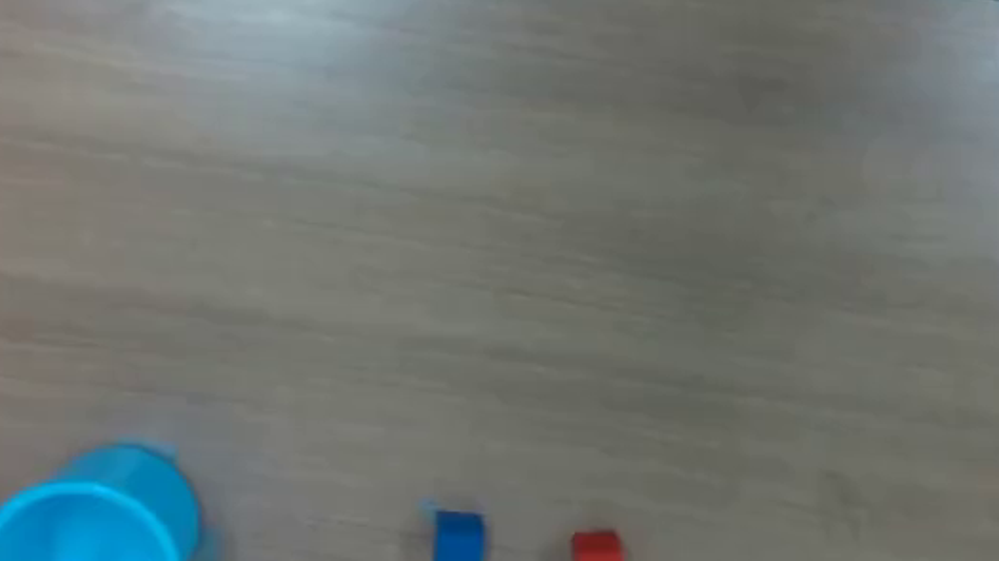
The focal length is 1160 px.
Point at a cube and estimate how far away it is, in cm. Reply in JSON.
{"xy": [459, 529], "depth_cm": 62.1}
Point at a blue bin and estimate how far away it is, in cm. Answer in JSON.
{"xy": [82, 558], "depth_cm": 63.9}
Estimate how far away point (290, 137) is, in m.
0.594
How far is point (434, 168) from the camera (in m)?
0.598
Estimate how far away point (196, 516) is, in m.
0.625
